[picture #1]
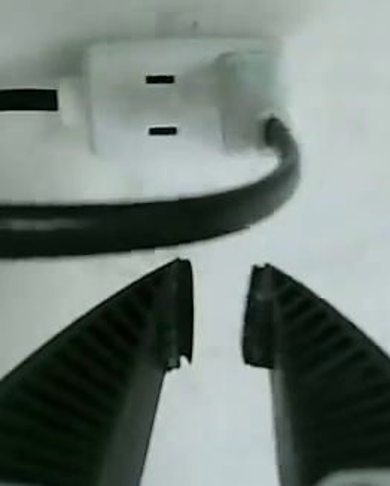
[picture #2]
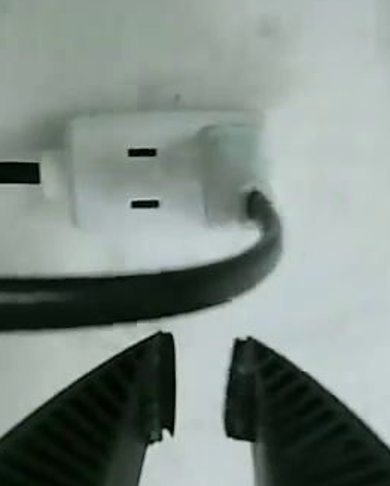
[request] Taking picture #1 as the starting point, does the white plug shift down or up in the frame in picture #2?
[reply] down
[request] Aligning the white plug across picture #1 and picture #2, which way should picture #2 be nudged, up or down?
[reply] up
